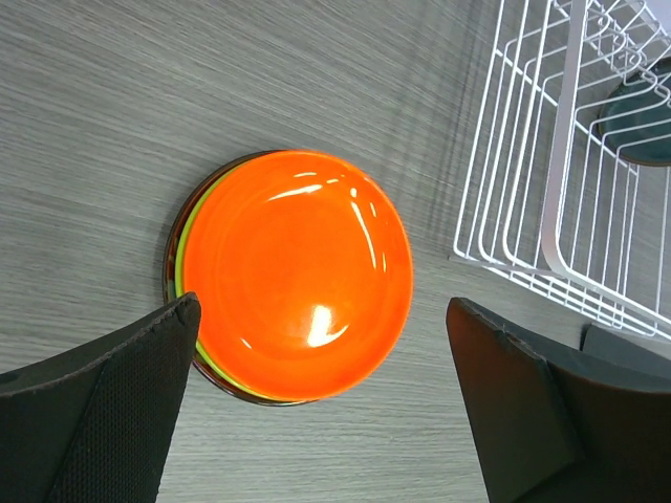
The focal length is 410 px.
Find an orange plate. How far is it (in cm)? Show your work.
Pixel: (299, 261)
Endpoints: (265, 155), (333, 394)
Apparent size = √((333 − 265)² + (394 − 155)²) = 248 px
Real size ≈ 15.1 cm
Depth = focal length × real size ÷ apparent size = 410 × 15.1 ÷ 248 = 25.0 cm
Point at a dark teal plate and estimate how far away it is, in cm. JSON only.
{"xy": [653, 152], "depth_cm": 45.1}
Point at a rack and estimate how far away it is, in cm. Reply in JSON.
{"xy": [562, 188], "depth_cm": 24.3}
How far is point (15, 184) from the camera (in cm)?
20.2
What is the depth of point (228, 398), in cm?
24.9
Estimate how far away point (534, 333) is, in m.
0.106
